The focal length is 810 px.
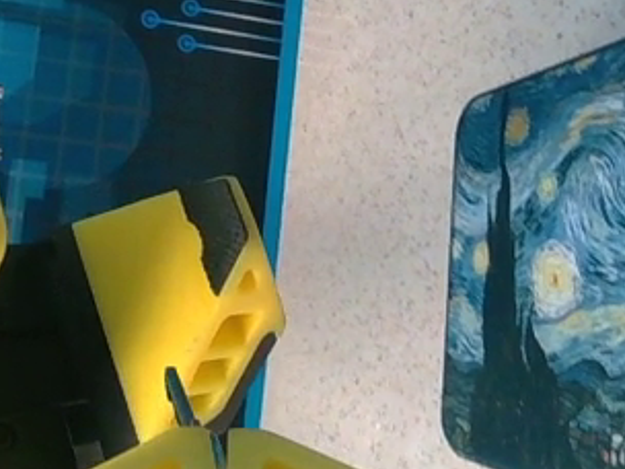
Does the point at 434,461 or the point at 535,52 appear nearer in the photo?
the point at 535,52

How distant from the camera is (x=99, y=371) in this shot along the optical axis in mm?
189

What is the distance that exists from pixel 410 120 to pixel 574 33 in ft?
0.506

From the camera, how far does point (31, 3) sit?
2.387 feet

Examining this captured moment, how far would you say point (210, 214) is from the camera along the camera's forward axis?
0.519ft

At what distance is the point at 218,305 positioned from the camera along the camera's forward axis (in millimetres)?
159

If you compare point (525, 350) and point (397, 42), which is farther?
point (397, 42)

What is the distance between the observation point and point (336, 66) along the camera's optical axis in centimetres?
64.5

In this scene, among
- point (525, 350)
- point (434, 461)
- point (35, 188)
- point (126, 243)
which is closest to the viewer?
point (126, 243)

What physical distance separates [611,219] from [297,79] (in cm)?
52.3

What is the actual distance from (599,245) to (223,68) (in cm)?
60.7

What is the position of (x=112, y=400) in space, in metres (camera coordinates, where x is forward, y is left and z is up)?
(0.185, 0.047, -0.038)

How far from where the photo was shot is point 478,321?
0.288 metres

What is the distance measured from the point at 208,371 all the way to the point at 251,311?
0.019 m

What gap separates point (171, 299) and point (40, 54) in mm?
634

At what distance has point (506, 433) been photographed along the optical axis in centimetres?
26.8

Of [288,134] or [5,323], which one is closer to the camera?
[5,323]

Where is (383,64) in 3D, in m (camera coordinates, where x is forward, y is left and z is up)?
(0.561, -0.048, 0.118)

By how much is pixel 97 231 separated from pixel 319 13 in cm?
54.6

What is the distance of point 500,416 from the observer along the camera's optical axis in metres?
0.271

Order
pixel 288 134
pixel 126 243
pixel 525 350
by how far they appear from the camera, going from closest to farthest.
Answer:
pixel 126 243 → pixel 525 350 → pixel 288 134

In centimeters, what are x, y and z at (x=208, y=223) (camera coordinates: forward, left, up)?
(15.9, 2.1, 0.2)

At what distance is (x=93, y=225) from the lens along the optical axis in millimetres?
188
